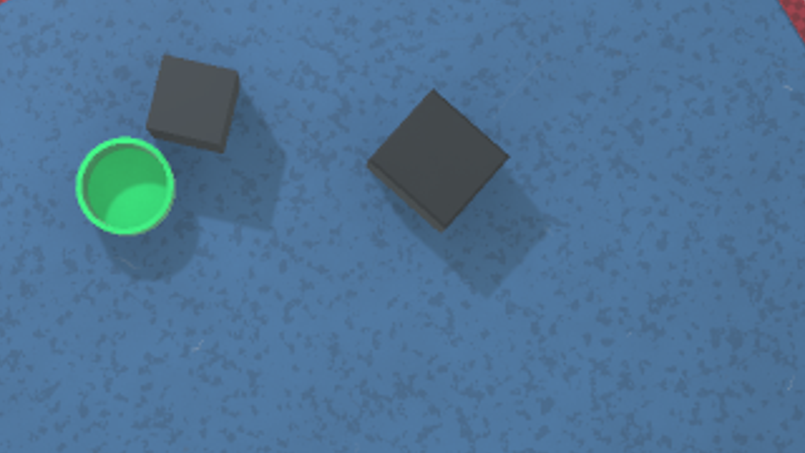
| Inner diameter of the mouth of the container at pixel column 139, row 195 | 3.6 centimetres |
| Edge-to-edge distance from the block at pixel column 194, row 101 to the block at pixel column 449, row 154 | 6.0 centimetres |
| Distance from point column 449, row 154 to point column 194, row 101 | 10.6 centimetres |
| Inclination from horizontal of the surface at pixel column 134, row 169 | 0° |
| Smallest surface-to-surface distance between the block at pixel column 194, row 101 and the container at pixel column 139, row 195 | 0.4 centimetres |
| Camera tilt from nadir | 6° |
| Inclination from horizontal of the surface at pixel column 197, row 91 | 0° |
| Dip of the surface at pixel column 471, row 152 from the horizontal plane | 0° |
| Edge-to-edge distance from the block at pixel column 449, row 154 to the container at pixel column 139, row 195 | 8.1 centimetres |
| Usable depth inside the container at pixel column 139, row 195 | 1.5 centimetres |
